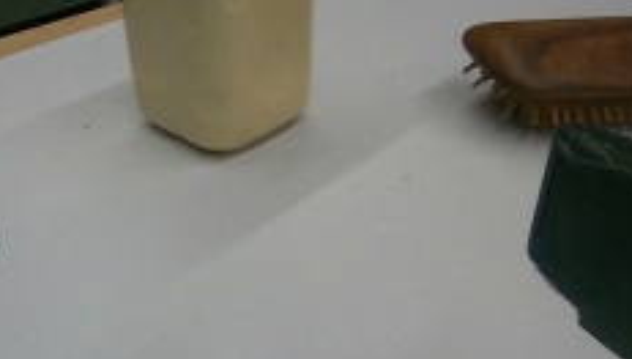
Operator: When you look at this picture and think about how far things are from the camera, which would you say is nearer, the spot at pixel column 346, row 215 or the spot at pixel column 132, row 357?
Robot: The spot at pixel column 132, row 357
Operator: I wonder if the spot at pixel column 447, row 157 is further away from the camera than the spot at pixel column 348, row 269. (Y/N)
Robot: Y
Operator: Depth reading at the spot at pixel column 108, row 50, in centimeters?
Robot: 43.6 cm
